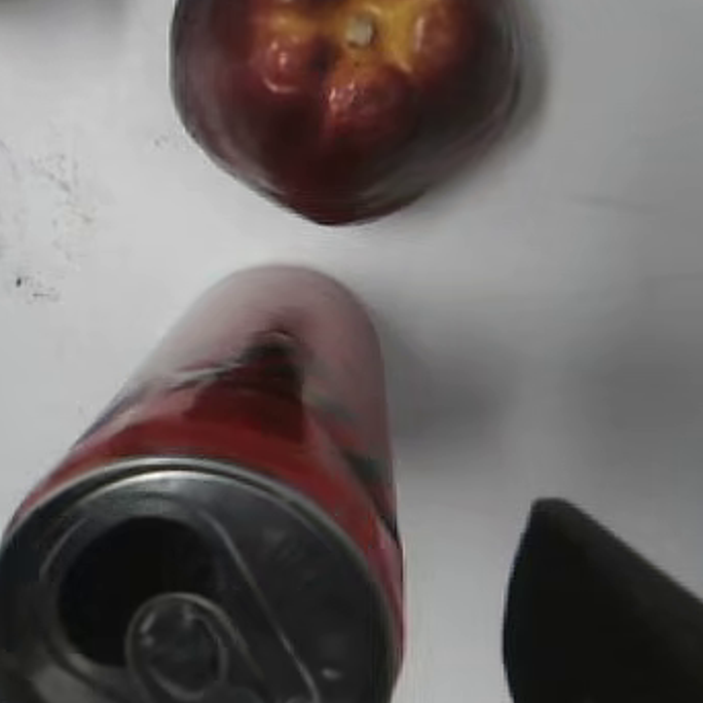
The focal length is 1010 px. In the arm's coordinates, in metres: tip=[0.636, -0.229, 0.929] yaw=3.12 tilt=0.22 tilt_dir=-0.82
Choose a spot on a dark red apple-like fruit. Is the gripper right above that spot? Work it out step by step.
Dark red apple-like fruit: pixel (344, 52)
Where the gripper would land: (235, 576)
Gap right in the picture ≈ 0.010 m
Gap up in the picture ≈ 0.065 m
Picture right, in the arm's axes = (cos(yaw), sin(yaw)) = (cos(3.12), sin(3.12)) = (-1.000, 0.022)
Picture up, in the arm's axes = (-sin(yaw), cos(yaw)) = (-0.022, -1.000)
Move = gap right × picture right + gap up × picture up = 0.010 × (-1.000, 0.022) + 0.065 × (-0.022, -1.000) = (-0.011, -0.065) m
Goal = tip + move = (0.636, -0.229) + (-0.011, -0.065) = (0.625, -0.294) m
Length of the move = √((-0.011)² + (-0.065)²) = 0.066 m
Lined up (within 0.02 m)? 0.066 ≥ 0.02, so no
